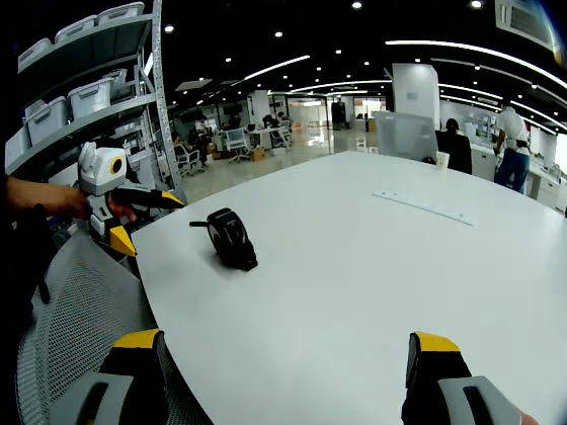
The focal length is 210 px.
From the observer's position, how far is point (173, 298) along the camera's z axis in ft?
0.927

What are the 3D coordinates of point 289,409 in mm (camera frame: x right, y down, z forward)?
(4, 178, 134)

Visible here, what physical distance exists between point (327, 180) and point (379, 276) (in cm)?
44.9

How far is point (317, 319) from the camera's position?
231 millimetres

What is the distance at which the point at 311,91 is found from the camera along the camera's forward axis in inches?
201.05

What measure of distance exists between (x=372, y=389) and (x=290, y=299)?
0.516 ft

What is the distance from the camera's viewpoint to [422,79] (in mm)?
3512

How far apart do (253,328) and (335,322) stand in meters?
0.098

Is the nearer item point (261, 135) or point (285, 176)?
point (285, 176)

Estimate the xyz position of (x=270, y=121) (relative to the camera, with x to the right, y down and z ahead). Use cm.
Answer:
(-32.0, -226.7, 502.0)

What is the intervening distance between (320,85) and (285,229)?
19.264ft

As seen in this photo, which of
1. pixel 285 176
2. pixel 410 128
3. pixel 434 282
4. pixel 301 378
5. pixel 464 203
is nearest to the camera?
pixel 301 378

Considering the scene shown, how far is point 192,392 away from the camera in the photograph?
0.149 m

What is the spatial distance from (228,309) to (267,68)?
18.411 feet

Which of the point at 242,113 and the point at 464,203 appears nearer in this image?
the point at 464,203

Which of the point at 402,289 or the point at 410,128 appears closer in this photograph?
the point at 402,289

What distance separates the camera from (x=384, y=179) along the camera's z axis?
655 millimetres

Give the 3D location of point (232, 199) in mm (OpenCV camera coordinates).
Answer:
(-150, -38, 620)

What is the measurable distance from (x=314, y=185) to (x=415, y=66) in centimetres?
539.0

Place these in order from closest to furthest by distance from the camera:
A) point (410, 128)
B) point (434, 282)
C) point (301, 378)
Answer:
point (301, 378) < point (434, 282) < point (410, 128)

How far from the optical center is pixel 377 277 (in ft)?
0.914

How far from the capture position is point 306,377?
16.4 cm

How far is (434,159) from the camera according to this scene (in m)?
1.096
